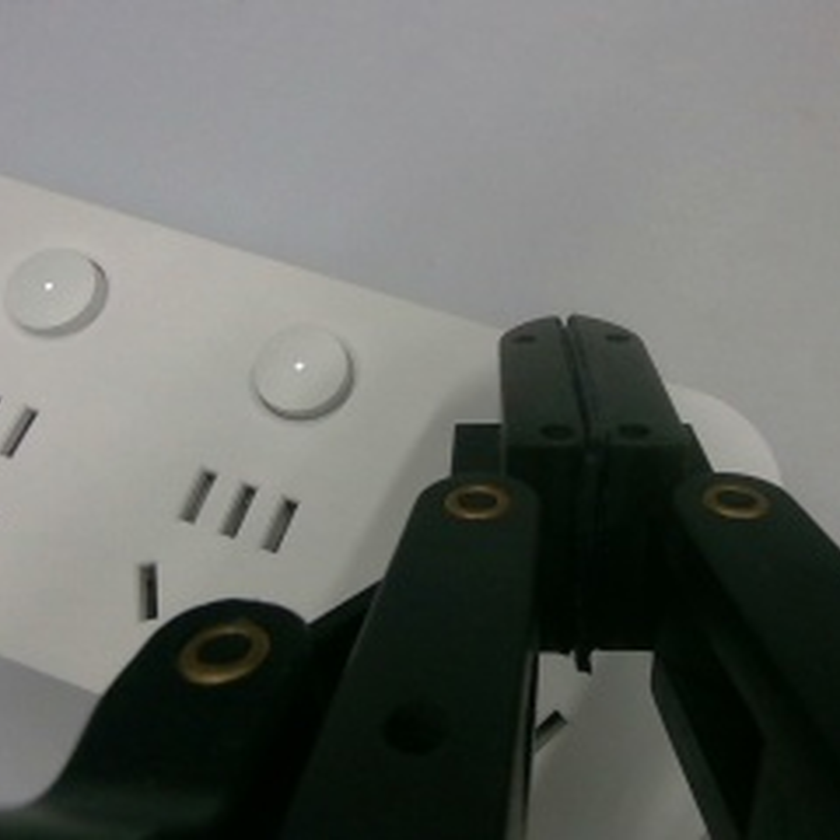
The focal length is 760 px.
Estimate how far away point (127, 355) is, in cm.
11.6
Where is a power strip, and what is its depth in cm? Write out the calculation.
Position in the image: (110, 425)
Edge pixels: (11, 657), (145, 222)
Span in the image = √((145 - 11)² + (657 - 222)²) = 455 px
Physical span ≈ 6.8 cm
Distance from the camera = focal length · physical span / span in the image = 760 · 6.8 / 455 = 11.4 cm
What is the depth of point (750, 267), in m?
0.157
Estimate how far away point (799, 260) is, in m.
0.158
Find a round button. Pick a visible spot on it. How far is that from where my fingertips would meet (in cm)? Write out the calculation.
Where the fingertips would meet: at (544, 387), depth ≈ 10.8 cm
Round button: at (302, 369), depth ≈ 11.4 cm
Forward = object depth - fingertip depth = 11.4 - 10.8 = 0.6 cm
Right of the fingertips ≈ -3.6 cm
Down from the fingertips ≈ -0.3 cm
Total distance = √(forward² + right² + down²) = √(0.6² + (-3.6)² + (-0.3)²) = 3.7 cm
